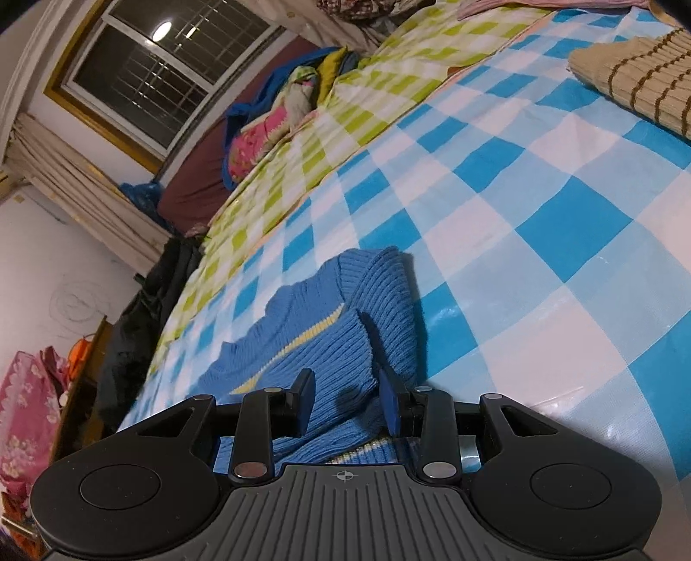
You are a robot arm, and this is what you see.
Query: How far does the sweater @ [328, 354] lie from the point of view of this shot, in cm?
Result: 18.1
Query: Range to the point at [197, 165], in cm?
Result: 182.2
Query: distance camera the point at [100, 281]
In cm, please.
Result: 187.7
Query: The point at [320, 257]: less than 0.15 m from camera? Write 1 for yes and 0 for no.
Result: 0
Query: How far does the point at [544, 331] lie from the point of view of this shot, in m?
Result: 0.129
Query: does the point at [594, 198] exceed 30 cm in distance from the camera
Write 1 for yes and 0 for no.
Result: 0
